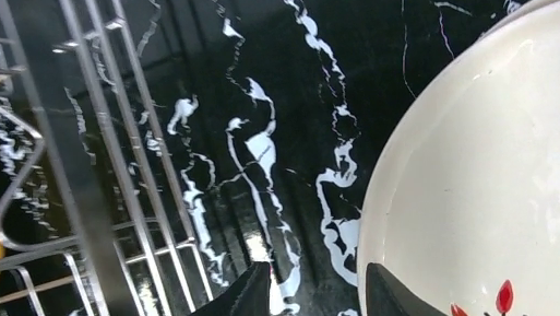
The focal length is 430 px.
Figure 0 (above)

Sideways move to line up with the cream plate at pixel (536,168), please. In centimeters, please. 9.2cm right
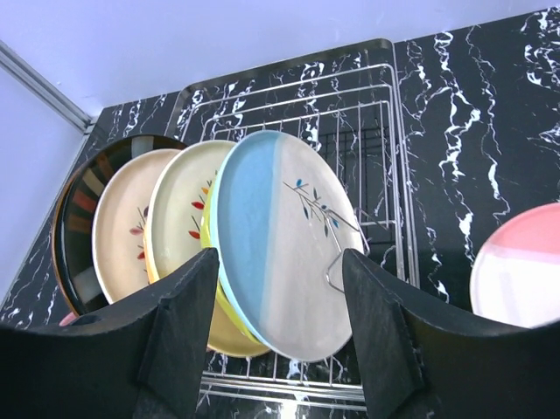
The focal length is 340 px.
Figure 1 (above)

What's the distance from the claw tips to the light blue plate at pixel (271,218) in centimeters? 14.1cm
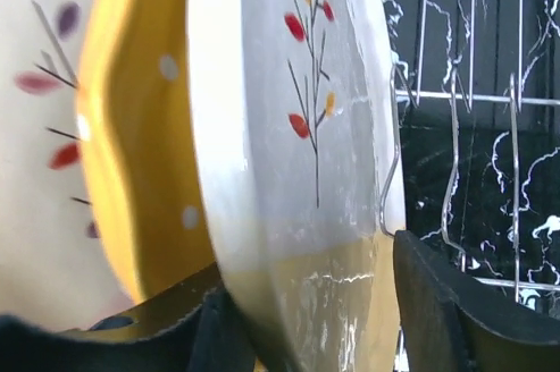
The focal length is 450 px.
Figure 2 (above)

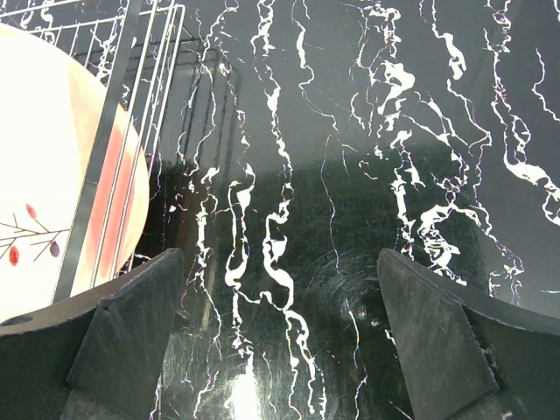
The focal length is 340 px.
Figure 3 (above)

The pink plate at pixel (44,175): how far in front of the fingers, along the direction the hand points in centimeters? 11.3cm
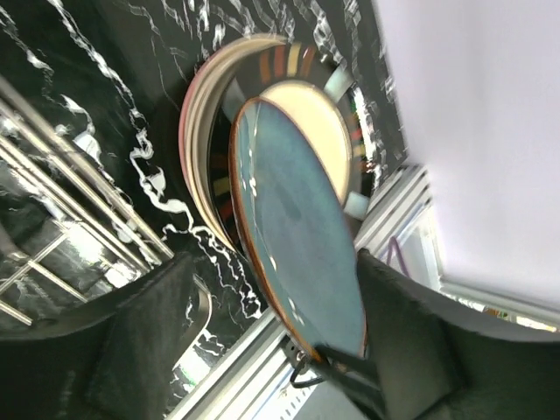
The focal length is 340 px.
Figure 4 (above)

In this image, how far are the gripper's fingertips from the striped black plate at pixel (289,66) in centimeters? 21.8cm
